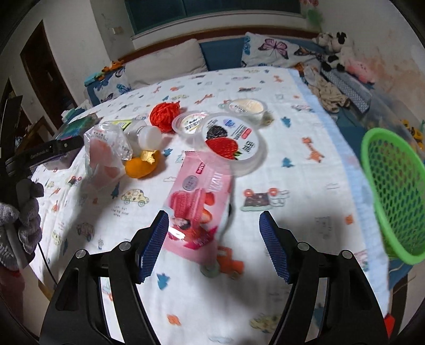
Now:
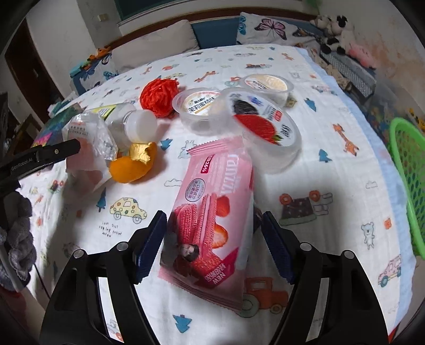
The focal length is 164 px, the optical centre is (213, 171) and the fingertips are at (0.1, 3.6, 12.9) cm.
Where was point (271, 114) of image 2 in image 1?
[240, 134]
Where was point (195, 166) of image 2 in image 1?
[186, 169]
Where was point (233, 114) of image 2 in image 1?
[205, 140]
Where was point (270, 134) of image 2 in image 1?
[232, 151]
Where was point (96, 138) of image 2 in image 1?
[115, 143]
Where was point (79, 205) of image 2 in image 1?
[95, 194]
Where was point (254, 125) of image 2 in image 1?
[219, 146]
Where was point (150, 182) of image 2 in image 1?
[153, 178]
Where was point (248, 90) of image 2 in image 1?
[228, 114]
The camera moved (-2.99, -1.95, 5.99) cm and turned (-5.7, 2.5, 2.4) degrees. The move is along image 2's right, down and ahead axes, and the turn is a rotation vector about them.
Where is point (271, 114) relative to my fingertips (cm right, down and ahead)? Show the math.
In image 1: (240, 134)
Lens distortion: too large to triangulate
Depth ≈ 14.6 cm
Right of the camera ≈ 5.7 cm
Down from the camera ≈ -5.5 cm
From the fingertips = (right, down, depth) − fingertips = (5.7, -5.5, 14.6) − (0.1, 3.6, 12.9) = (5.6, -9.1, 1.7) cm
Between the fingers? no
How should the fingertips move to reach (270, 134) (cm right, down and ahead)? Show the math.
In image 1: (232, 151)
Lens distortion: too large to triangulate
Depth ≈ 13.2 cm
Right of the camera ≈ 4.9 cm
Down from the camera ≈ -3.2 cm
From the fingertips = (right, down, depth) − fingertips = (4.9, -3.2, 13.2) − (0.1, 3.6, 12.9) = (4.8, -6.8, 0.3) cm
Between the fingers? no
